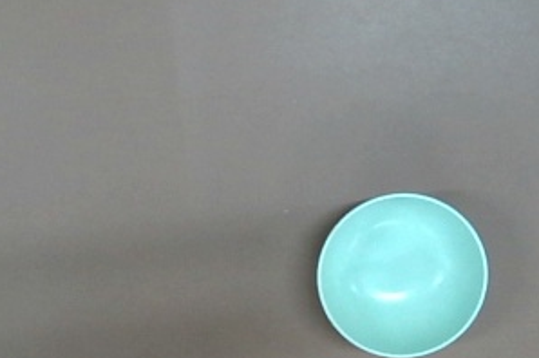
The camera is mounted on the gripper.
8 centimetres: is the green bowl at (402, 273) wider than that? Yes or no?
yes

